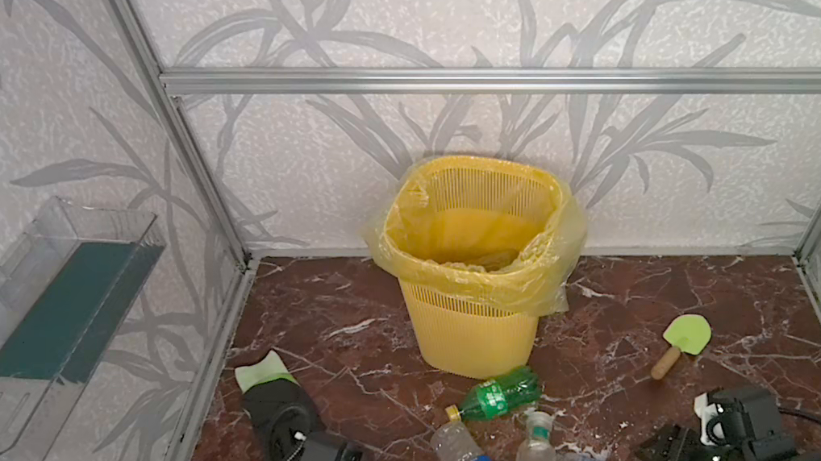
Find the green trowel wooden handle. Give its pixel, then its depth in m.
(691, 333), 1.107 m
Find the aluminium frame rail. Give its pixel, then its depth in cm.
(176, 81), 96.1 cm
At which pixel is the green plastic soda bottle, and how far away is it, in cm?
(521, 388), 97.3 cm
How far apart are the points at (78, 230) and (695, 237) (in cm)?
110.0
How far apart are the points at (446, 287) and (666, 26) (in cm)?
54.6
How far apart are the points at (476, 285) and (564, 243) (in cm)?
13.7
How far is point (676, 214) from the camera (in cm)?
122.8
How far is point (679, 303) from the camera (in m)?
1.16
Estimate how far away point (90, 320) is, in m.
0.66
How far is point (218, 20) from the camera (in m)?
0.91
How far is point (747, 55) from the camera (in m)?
0.97
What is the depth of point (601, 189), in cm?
117.9
